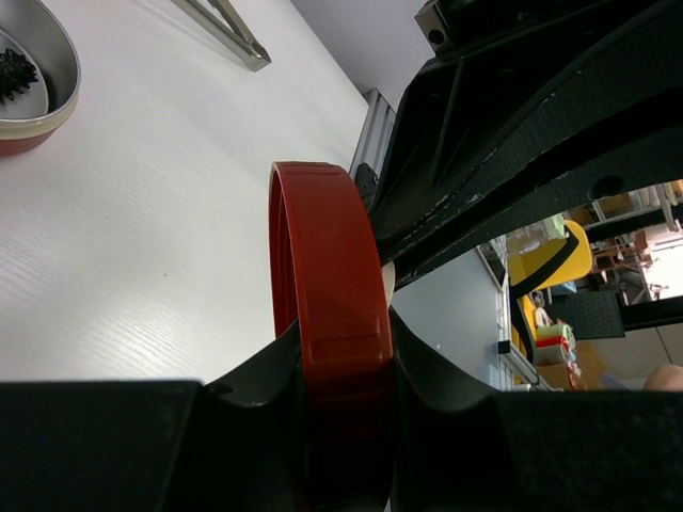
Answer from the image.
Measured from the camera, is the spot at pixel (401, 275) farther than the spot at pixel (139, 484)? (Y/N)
Y
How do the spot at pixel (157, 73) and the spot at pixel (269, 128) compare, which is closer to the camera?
The spot at pixel (157, 73)
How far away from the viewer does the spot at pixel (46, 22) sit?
0.279 meters
